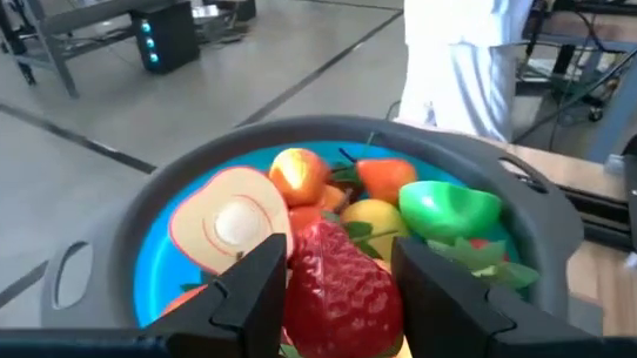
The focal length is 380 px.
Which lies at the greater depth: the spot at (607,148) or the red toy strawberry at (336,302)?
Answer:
The spot at (607,148).
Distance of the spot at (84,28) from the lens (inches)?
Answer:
119.1 in.
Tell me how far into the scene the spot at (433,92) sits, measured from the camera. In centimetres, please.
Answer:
112.6 cm.
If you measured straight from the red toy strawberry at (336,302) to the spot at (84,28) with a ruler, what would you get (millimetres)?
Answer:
3715 mm.
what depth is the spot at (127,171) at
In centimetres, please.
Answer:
206.5 cm.
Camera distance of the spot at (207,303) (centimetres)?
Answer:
6.5 cm.
